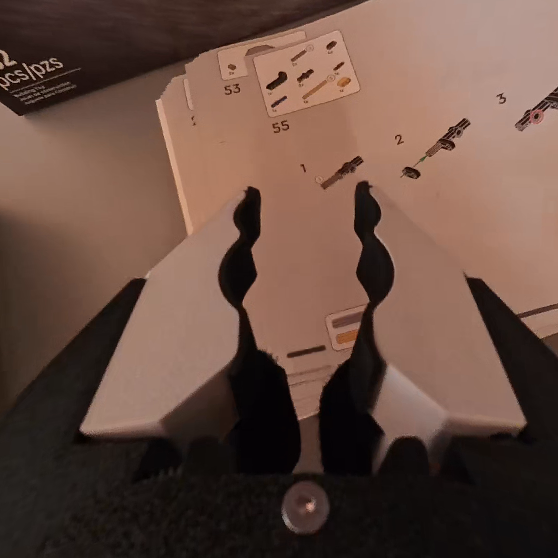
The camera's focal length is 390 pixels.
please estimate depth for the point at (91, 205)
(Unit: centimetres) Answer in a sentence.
The distance from the camera to the point at (91, 205) comes out to 22.0 centimeters.
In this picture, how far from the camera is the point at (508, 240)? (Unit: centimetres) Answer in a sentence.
The distance from the camera to the point at (508, 240) comes out to 17.9 centimeters.
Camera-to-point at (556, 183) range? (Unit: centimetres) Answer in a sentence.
The point at (556, 183) is at a depth of 16.9 centimeters.
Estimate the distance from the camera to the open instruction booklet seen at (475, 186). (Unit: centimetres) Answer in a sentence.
The range from the camera to the open instruction booklet seen at (475, 186) is 18.5 centimeters.
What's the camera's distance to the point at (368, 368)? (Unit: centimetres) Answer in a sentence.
The camera sees the point at (368, 368) at a depth of 7.8 centimeters.
